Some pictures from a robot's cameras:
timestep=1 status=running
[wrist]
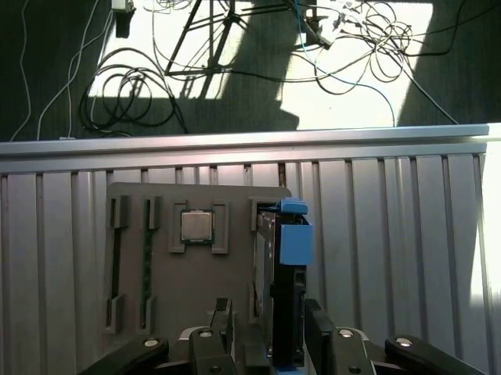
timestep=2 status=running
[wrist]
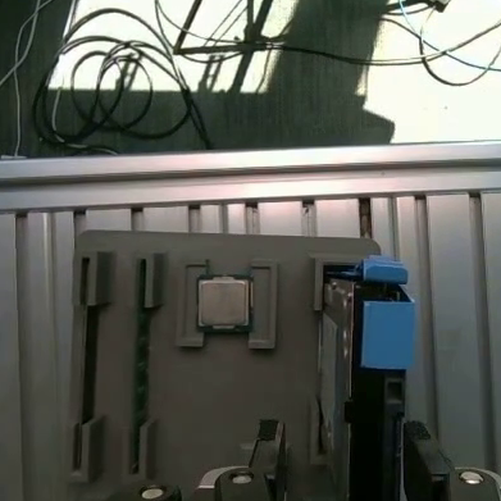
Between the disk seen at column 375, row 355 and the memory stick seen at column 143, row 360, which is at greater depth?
The memory stick is further.
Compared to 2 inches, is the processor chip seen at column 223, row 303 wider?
no
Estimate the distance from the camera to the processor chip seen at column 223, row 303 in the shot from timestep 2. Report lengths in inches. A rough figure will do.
That's 13 inches.
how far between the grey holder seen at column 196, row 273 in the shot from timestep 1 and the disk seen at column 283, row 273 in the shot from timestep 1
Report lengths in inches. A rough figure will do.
My estimate is 7 inches.
